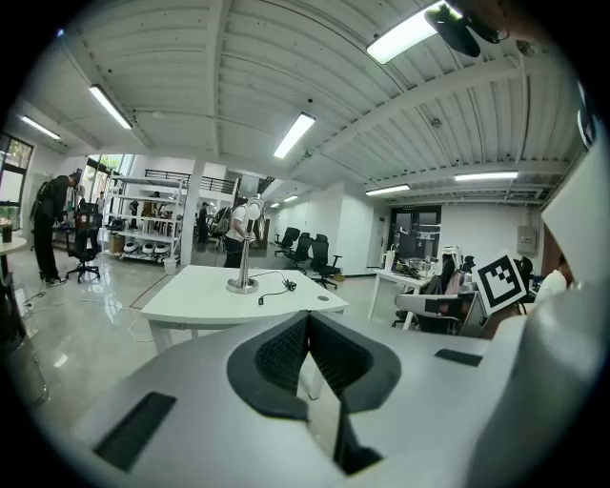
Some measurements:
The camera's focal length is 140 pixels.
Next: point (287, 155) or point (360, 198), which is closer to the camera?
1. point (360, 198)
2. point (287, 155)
2. point (287, 155)
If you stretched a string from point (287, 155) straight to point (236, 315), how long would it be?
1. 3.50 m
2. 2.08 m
1. 3.50 m
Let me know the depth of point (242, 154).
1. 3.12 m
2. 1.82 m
1. 3.12 m
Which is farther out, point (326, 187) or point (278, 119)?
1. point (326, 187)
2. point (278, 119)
1. point (326, 187)
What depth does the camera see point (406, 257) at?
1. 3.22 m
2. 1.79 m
2. 1.79 m
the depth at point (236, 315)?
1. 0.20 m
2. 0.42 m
2. 0.42 m
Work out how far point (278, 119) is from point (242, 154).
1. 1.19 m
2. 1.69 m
2. 1.69 m
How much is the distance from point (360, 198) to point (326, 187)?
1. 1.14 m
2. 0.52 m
1. 1.14 m
